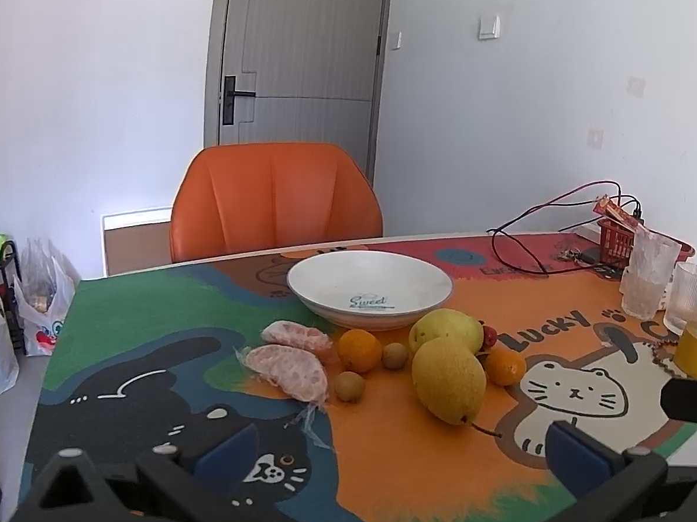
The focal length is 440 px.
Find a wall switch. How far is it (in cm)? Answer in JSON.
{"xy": [491, 21], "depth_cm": 126.7}
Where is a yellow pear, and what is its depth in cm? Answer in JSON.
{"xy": [449, 378], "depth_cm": 34.5}
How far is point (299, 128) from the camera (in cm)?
194.9
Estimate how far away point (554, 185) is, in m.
1.23
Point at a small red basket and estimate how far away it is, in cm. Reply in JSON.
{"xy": [614, 238], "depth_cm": 81.6}
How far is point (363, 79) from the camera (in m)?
1.98
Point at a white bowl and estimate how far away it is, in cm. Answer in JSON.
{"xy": [354, 288], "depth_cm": 57.8}
